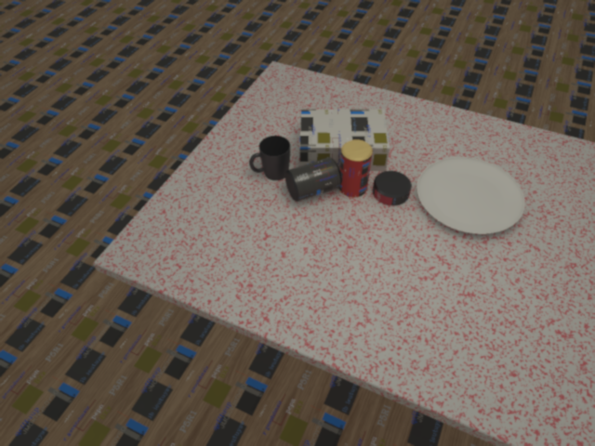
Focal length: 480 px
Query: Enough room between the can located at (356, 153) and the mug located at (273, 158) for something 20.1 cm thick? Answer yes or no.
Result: No.
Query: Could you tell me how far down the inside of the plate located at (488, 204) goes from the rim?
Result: 1.7 cm.
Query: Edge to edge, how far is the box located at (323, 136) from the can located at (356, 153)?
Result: 2.4 cm.
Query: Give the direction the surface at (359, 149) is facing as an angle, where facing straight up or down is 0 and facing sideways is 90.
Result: 0°.
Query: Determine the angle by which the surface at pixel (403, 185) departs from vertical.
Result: 90°.
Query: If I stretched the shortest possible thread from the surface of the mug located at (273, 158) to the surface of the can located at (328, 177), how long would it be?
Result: 2.1 cm.
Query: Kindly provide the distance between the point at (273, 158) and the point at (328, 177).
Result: 13.0 cm.
